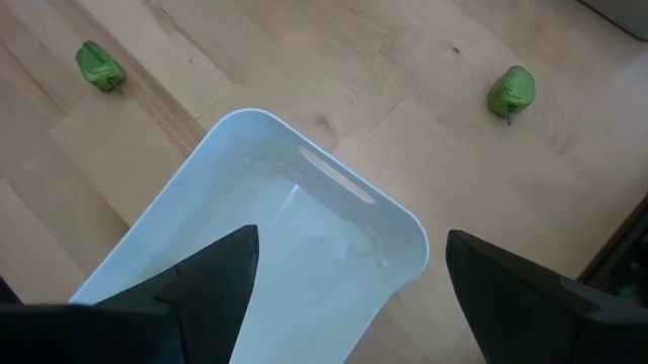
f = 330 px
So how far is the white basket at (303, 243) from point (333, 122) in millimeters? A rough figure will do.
Around 100 mm.
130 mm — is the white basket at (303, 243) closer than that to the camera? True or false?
false
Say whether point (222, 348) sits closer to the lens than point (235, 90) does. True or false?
true
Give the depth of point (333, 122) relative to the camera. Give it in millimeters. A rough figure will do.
Depth: 271 mm.
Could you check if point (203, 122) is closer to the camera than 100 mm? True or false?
false
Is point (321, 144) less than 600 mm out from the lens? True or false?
true
